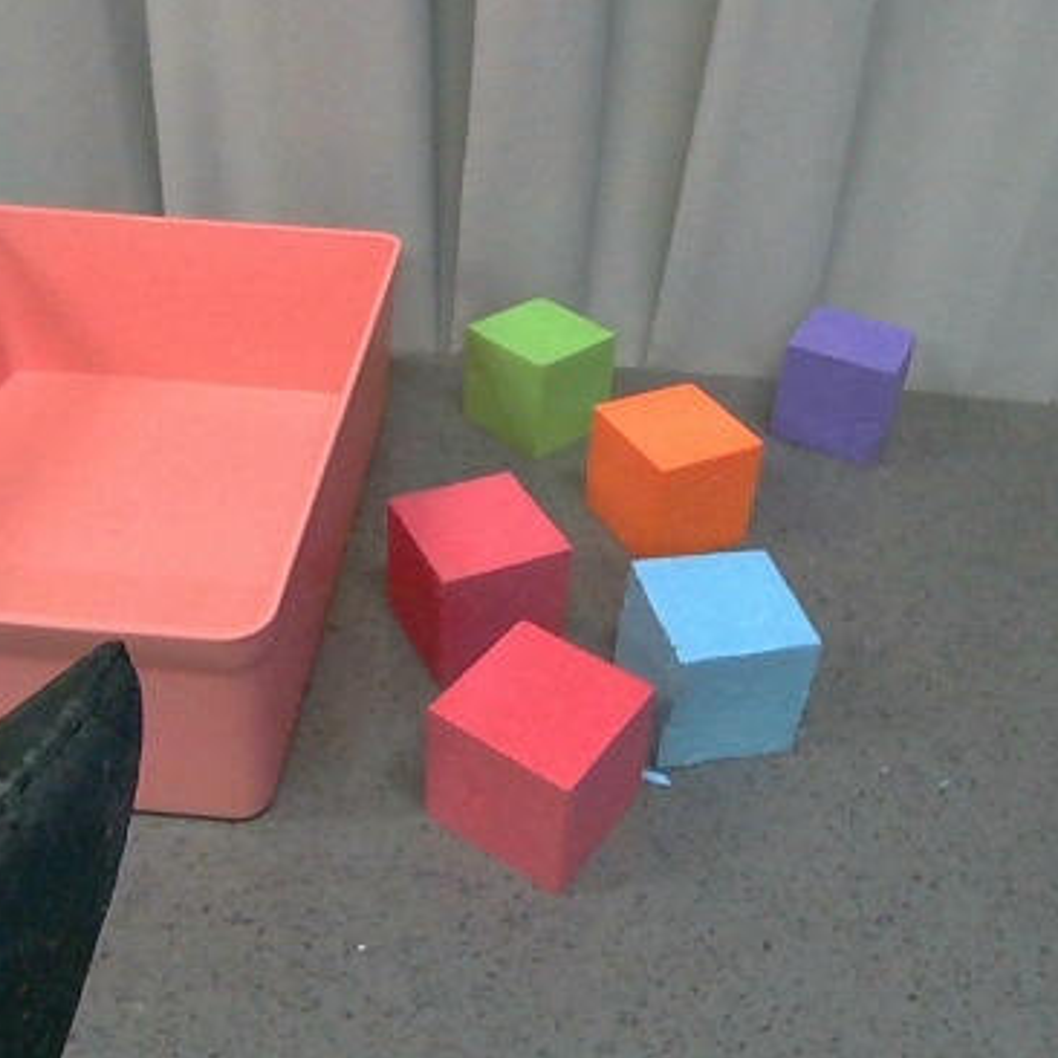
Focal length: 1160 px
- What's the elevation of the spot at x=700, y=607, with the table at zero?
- It's 6.2 cm up.
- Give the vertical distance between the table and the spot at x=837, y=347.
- Its height is 6.4 cm.
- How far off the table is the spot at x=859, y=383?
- It's 5.1 cm up.
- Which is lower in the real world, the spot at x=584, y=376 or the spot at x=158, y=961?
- It's the spot at x=158, y=961.
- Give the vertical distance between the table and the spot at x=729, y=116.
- It's 16.5 cm up.
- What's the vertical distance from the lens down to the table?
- The camera is at 35.1 cm.
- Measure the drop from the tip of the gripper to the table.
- I'd estimate 27.8 cm.
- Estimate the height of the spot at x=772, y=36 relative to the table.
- It's 21.0 cm up.
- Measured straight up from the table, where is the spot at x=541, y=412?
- Its height is 3.1 cm.
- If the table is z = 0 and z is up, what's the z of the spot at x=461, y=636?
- It's 2.9 cm up.
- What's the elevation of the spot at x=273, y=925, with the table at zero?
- It's 0.0 cm up.
